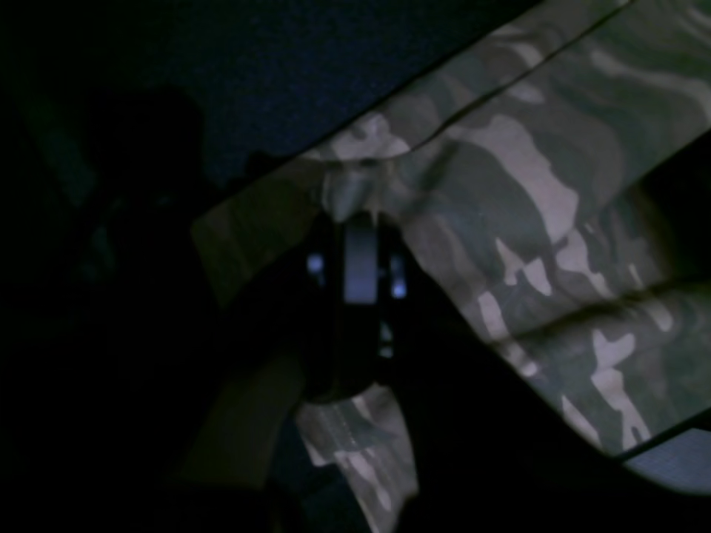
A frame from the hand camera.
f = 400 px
distance camera to the point at <327, 52> ... 7 inches
spatial distance the point at <327, 52> to the point at <596, 359> ... 8 inches
depth of the t-shirt at <536, 186> ... 7 inches
measured depth of the point at <596, 359> ... 8 inches
the point at <661, 288> z-depth ... 8 inches
depth reading for the point at <549, 201> ... 7 inches
